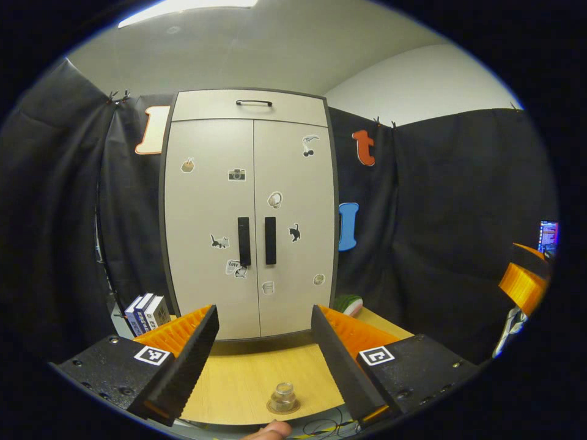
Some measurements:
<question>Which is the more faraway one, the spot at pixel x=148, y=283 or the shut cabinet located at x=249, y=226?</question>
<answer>the spot at pixel x=148, y=283</answer>
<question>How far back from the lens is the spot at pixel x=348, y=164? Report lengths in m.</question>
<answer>1.012 metres</answer>
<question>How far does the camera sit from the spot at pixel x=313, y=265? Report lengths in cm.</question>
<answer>56.4 centimetres</answer>
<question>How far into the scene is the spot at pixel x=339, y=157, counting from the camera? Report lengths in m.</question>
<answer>0.991 metres</answer>
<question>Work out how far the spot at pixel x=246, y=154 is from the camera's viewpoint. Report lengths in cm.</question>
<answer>48.8 centimetres</answer>
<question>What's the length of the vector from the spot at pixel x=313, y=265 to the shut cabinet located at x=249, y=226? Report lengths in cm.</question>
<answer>23.5 centimetres</answer>
